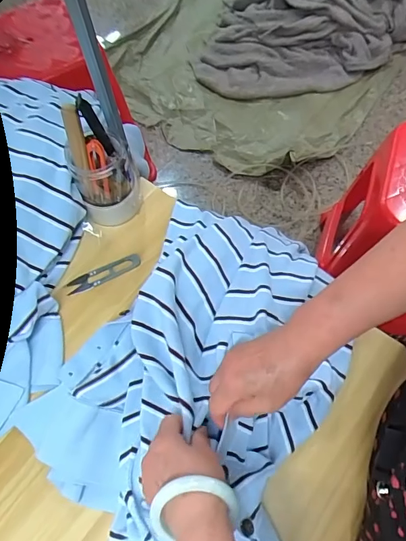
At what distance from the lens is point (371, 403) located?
49.1 cm

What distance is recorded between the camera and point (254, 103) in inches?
64.67

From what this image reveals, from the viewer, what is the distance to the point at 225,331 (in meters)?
0.48

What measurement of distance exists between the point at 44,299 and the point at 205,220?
0.23 metres

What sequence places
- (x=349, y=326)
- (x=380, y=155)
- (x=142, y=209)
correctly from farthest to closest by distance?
(x=380, y=155) → (x=142, y=209) → (x=349, y=326)

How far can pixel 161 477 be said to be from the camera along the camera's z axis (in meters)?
0.35

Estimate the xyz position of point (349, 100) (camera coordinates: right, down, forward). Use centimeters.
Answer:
(56.9, -65.8, 164.4)

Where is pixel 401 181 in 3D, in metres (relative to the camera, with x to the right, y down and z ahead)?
(0.432, -0.193, 0.922)

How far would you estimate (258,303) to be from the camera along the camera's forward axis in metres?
0.49

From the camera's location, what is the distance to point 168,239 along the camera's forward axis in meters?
0.58

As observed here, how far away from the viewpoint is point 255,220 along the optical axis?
4.770 ft

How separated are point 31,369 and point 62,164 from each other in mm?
255

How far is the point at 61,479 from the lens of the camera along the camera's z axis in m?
0.45

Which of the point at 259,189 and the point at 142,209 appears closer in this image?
the point at 142,209

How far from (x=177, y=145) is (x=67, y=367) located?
121.5 centimetres

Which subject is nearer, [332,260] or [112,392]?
[112,392]

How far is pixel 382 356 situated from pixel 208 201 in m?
1.03

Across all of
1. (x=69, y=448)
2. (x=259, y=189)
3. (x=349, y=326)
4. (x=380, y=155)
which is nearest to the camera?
(x=349, y=326)

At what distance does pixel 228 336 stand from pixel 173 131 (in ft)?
4.19

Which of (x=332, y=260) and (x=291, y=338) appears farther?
(x=332, y=260)

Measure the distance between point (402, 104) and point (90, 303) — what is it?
1.60 m

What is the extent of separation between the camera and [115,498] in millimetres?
449

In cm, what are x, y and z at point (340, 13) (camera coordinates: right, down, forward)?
(54.0, -101.0, 166.8)
